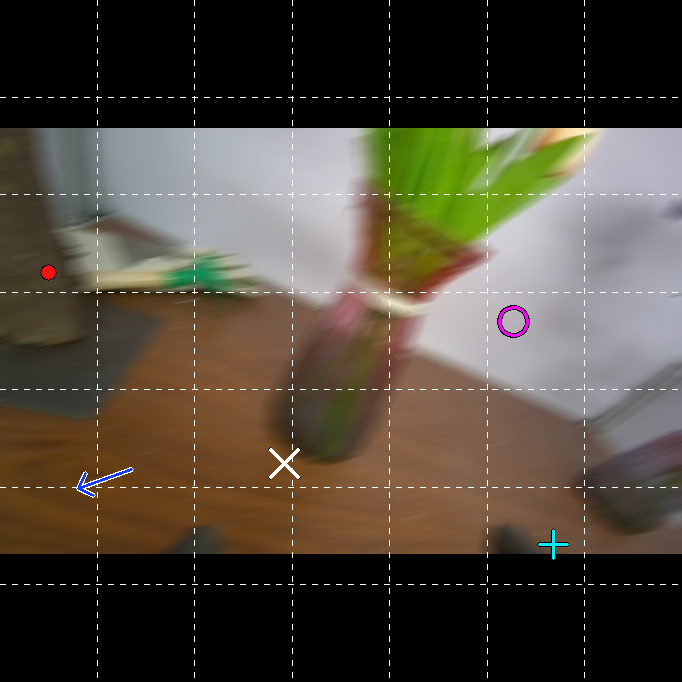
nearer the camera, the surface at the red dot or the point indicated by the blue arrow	The point indicated by the blue arrow
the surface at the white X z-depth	25.7 cm
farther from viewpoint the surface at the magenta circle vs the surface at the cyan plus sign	The surface at the magenta circle
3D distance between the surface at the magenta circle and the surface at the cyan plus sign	39.0 cm
